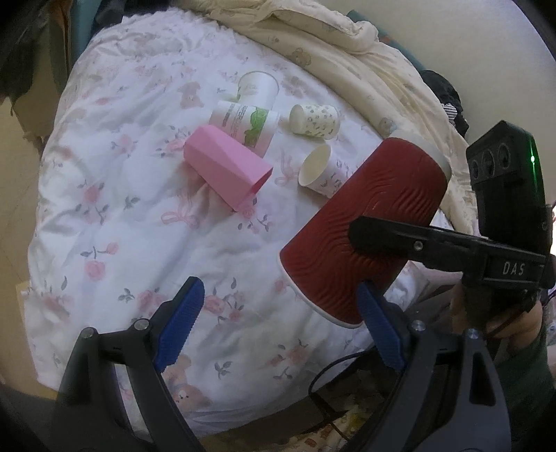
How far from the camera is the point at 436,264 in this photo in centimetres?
8.4

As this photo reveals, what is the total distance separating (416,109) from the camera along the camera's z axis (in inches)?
21.67

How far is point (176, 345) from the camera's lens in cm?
7.3

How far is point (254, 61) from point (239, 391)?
0.599m

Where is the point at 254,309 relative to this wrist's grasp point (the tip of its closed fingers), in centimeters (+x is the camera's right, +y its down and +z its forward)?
(-2.6, 5.6, 8.1)

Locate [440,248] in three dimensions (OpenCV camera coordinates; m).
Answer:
(0.077, 0.012, 0.081)

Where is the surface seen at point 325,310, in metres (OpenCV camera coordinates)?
(0.028, 0.053, 0.121)

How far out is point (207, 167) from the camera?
0.216 m

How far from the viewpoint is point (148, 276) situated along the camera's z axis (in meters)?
0.170

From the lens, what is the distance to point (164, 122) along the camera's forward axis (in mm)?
242

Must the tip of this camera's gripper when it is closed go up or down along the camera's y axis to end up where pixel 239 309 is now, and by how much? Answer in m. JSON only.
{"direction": "down", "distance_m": 0.054}

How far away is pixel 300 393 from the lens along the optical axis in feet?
0.668

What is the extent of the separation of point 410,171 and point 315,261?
0.078 m

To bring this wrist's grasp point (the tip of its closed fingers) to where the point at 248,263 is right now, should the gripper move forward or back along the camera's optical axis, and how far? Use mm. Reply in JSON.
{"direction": "forward", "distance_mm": 103}

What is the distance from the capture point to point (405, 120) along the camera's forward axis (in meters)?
0.477

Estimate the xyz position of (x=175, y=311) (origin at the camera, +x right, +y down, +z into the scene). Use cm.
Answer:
(-4.5, 3.9, 8.0)

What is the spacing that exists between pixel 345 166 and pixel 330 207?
0.177 metres

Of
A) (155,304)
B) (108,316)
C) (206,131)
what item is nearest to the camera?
(108,316)

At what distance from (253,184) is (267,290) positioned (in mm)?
115

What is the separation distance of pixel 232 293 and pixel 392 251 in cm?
16.4

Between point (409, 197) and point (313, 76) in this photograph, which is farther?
point (313, 76)

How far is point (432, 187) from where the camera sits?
3.95 inches

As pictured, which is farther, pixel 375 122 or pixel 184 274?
pixel 375 122

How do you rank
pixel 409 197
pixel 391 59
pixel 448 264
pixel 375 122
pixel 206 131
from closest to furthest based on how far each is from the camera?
pixel 448 264 → pixel 409 197 → pixel 206 131 → pixel 375 122 → pixel 391 59

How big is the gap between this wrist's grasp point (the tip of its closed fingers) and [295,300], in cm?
11.8

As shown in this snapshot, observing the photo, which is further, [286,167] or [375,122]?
[375,122]

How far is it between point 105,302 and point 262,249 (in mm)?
183
